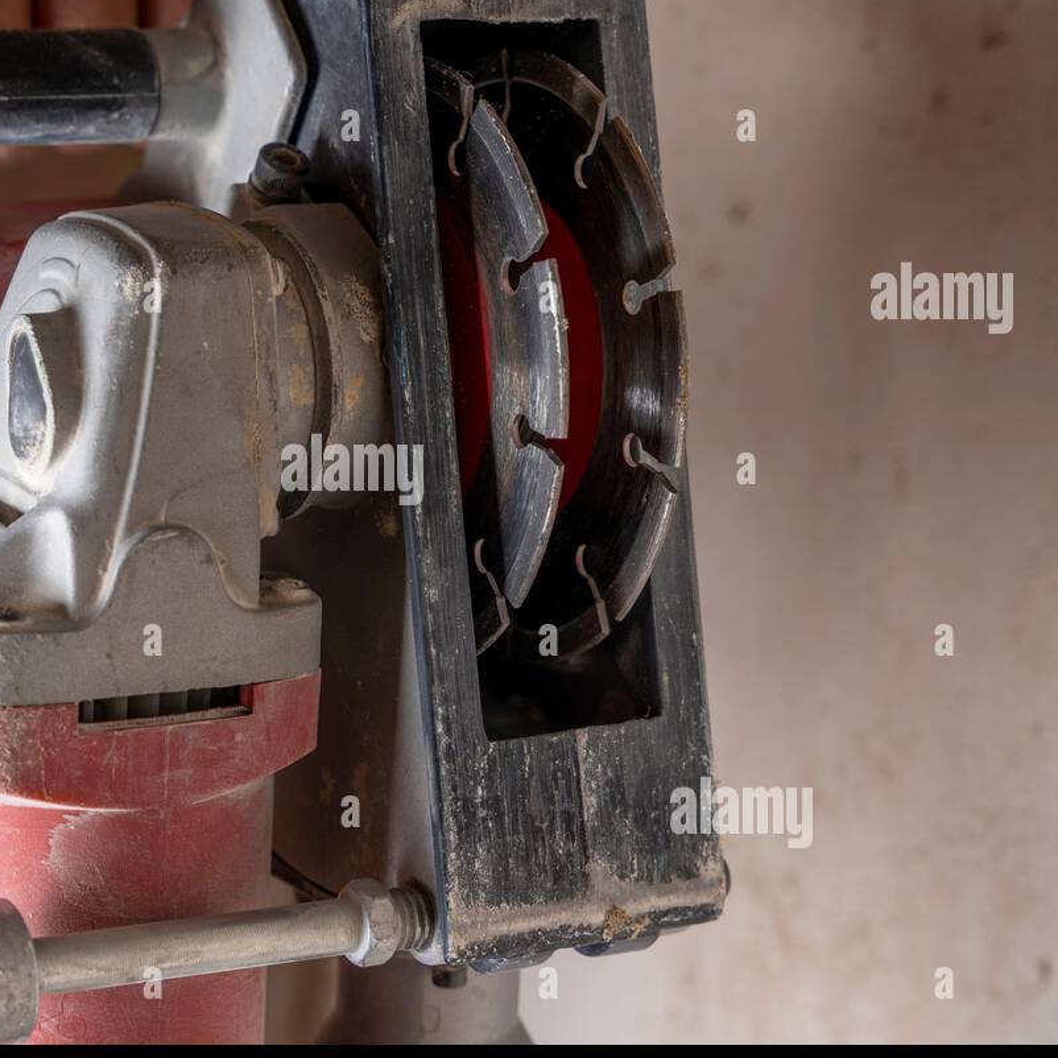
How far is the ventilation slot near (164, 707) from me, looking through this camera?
Approx. 21.4 inches.
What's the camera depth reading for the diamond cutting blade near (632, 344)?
Approx. 22.1 inches.
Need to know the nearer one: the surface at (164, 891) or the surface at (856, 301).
The surface at (164, 891).
